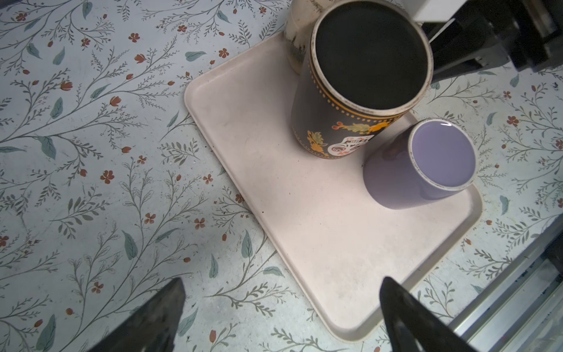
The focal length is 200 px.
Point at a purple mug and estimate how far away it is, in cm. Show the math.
Pixel: (423, 167)
Edges: (403, 132), (437, 200)
Span in pixels = √((437 − 403)² + (200 − 132)²) = 76 px
Actual span ≈ 7.4 cm
Depth = focal length × actual span / span in pixels = 200 × 7.4 / 76 = 19.5 cm
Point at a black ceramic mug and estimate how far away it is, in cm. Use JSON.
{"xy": [368, 65], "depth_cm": 16.2}
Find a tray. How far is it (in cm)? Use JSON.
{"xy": [343, 241], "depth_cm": 25.6}
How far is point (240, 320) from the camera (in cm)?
23.0
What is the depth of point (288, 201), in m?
0.26
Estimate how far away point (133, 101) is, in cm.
28.7
